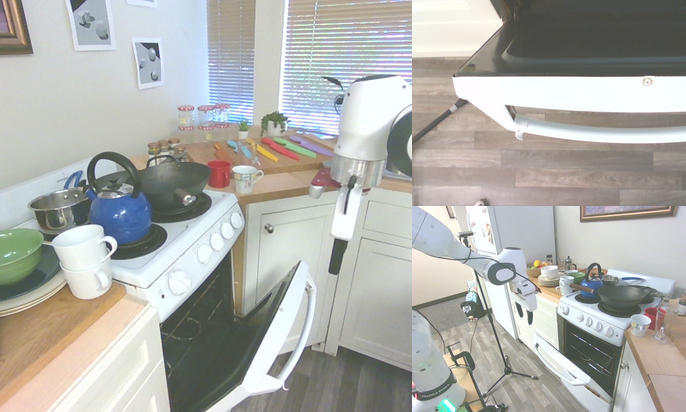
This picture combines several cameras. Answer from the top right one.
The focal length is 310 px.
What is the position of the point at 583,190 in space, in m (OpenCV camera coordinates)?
(0.121, 0.311, 1.088)

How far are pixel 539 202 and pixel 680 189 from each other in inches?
19.52

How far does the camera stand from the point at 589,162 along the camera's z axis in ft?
3.603

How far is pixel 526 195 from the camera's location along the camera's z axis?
1.091 metres

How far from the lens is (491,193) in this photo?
3.594 feet

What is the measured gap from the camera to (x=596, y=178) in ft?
3.581

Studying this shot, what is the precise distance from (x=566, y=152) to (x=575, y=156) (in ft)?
0.113

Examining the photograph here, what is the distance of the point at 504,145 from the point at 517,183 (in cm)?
14.4

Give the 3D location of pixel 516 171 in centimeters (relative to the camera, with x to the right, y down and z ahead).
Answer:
(-11.7, 24.5, 109.9)

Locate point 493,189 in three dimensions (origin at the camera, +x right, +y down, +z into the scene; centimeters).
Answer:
(-19.8, 30.7, 109.6)

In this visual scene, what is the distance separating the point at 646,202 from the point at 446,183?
2.323 ft

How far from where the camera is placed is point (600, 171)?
1.093m

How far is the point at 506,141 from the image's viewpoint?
3.647ft

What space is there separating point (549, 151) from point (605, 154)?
0.202 m

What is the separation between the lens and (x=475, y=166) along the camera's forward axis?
3.628 feet

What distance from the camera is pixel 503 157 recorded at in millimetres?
1106

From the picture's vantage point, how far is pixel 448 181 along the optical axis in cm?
110.5

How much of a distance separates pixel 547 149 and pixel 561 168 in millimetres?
82
